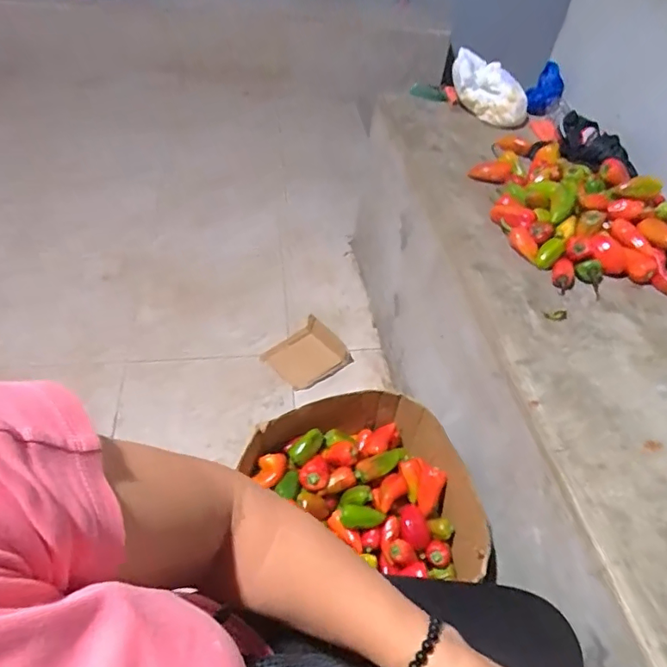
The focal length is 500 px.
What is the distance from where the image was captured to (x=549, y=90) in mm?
1172

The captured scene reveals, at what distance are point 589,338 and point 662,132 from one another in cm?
49.6

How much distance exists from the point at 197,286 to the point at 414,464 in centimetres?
95.0

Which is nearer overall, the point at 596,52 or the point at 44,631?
the point at 44,631

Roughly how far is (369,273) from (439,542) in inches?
30.70

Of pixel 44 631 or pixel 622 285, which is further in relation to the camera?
pixel 622 285

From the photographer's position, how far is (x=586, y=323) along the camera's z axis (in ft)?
2.55

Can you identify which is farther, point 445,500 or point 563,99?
point 563,99

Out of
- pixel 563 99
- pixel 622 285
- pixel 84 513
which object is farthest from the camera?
pixel 563 99

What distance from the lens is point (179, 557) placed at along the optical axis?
0.28 meters

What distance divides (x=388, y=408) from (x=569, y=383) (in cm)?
31.6

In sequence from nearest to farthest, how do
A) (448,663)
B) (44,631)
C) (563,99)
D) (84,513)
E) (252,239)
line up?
1. (44,631)
2. (84,513)
3. (448,663)
4. (563,99)
5. (252,239)

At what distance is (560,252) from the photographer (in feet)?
2.74

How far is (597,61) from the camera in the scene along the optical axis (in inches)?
41.42

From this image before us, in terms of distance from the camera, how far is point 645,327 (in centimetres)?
78.7

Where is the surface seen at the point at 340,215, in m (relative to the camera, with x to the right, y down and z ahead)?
(0.023, -0.366, 1.571)

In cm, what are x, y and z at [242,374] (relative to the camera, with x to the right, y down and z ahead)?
(-22.8, 10.3, 126.7)

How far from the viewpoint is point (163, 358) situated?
1276 mm

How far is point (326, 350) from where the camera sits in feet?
4.31

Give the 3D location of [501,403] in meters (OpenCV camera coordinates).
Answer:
(0.240, 0.100, 0.722)

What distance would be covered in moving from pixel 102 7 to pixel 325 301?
1499mm

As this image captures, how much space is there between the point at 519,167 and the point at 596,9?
0.36m

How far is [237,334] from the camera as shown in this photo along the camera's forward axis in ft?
4.28
